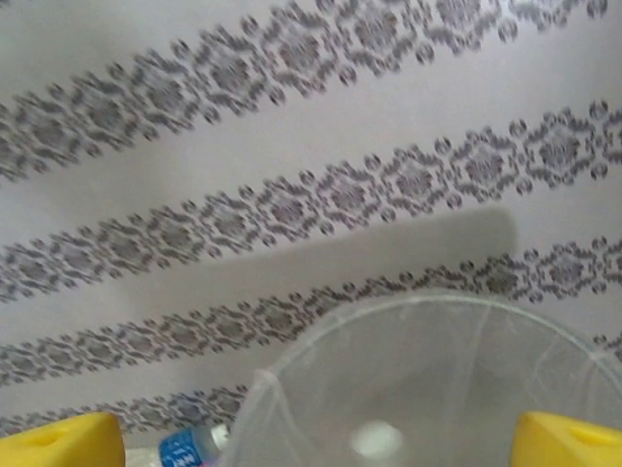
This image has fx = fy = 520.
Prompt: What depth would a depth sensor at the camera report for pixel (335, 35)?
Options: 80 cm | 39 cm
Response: 39 cm

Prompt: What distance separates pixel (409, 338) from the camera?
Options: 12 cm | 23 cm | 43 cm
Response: 43 cm

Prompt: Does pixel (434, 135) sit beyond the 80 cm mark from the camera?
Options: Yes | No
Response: No

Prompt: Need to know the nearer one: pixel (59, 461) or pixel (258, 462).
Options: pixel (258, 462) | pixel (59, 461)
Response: pixel (59, 461)

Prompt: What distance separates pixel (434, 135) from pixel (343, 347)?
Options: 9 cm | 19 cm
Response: 19 cm

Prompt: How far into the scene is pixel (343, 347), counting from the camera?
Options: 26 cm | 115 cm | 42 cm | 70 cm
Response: 42 cm

